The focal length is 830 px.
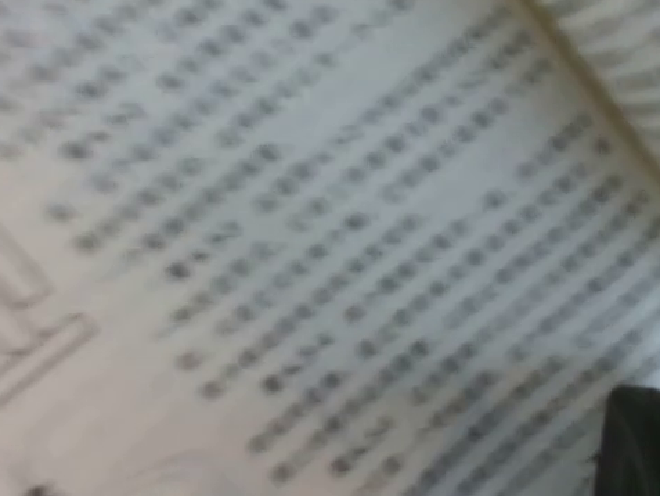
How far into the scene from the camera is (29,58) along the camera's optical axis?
0.101 metres

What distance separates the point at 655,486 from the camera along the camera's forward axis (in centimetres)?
8.6

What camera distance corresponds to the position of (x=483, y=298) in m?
0.134

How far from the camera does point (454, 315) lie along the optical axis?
0.133 metres

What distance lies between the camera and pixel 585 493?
0.145m

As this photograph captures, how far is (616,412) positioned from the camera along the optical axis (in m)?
0.107

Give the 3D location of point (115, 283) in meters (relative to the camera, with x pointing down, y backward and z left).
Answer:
(0.004, -0.103, 0.026)

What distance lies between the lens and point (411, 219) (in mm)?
131

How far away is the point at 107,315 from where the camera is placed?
4.05 inches

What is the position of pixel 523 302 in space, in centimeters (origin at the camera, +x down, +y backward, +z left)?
(0.9, -13.6, -3.1)

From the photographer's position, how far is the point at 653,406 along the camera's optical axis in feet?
0.345

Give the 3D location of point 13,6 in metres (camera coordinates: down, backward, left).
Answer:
(-0.029, -0.101, 0.038)
